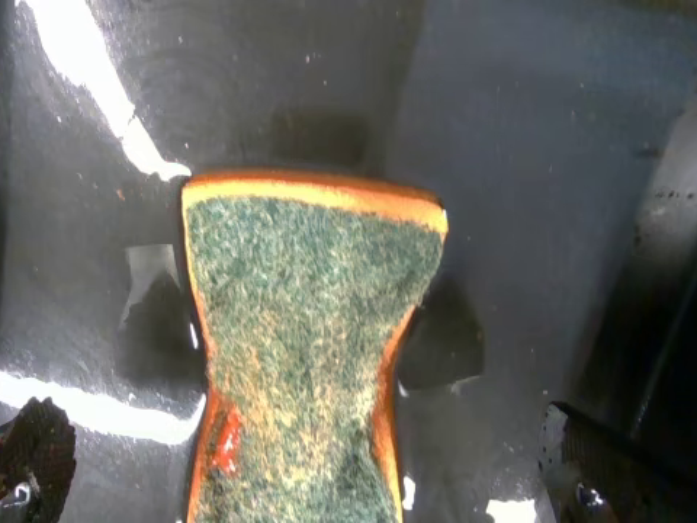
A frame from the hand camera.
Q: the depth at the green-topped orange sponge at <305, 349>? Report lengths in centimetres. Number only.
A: 9.8
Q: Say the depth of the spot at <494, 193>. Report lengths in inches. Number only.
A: 4.7
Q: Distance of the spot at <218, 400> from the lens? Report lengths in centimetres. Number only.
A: 10.0
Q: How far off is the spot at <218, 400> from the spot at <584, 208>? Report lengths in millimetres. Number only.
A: 99
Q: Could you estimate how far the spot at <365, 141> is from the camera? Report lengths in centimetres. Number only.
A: 11.3
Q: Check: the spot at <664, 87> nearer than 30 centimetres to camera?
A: yes
